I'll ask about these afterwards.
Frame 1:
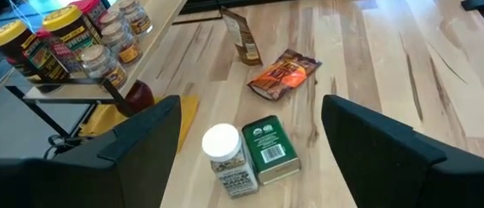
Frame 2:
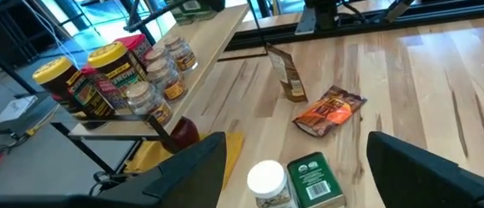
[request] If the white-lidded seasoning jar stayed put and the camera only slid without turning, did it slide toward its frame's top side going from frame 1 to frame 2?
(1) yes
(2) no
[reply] (1) yes
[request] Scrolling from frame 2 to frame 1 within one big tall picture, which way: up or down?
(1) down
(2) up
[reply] (1) down
